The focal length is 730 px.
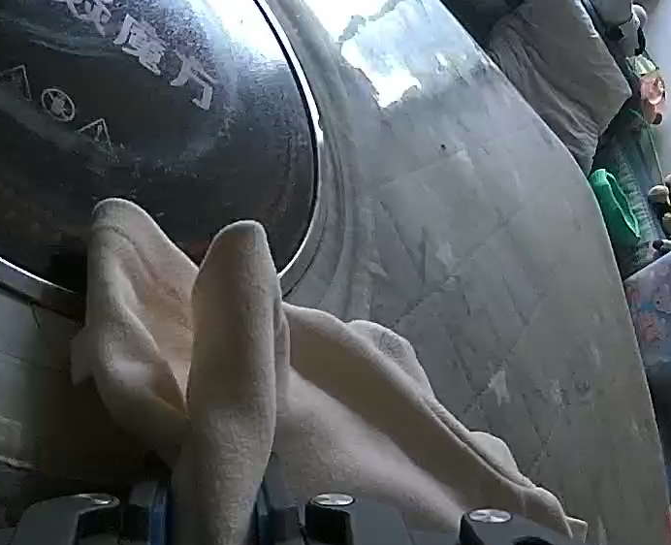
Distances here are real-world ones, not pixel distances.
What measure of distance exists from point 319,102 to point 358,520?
0.261m

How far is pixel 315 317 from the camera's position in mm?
200

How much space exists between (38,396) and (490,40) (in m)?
2.281

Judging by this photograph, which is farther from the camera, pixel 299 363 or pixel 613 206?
pixel 613 206

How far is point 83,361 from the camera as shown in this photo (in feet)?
0.538

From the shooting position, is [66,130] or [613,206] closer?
[66,130]

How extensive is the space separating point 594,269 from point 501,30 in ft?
5.834

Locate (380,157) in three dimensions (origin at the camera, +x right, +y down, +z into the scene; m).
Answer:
(0.023, -0.057, 0.354)

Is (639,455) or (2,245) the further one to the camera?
(639,455)

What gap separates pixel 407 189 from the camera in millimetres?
365

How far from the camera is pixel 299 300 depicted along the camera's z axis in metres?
0.248

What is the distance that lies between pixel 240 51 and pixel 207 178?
8.3 cm

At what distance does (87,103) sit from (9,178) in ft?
0.153

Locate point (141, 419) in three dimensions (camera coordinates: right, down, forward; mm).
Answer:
(-41, 31, 146)

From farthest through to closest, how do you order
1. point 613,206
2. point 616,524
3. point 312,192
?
point 613,206 > point 616,524 > point 312,192

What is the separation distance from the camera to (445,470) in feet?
0.646

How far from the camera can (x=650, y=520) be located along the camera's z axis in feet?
1.708

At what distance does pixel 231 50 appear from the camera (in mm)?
292

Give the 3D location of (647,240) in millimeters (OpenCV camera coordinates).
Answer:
(1051, -109, 2250)

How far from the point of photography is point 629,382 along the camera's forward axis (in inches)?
23.73

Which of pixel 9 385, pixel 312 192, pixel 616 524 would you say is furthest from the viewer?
pixel 616 524

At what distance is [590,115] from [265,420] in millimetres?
2459

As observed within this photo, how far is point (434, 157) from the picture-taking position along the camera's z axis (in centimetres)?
41.8
